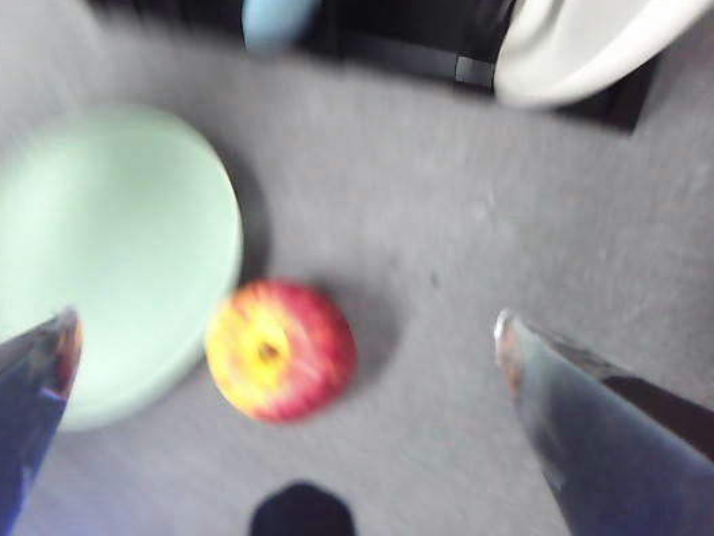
the apple width, estimated - 0.067 metres
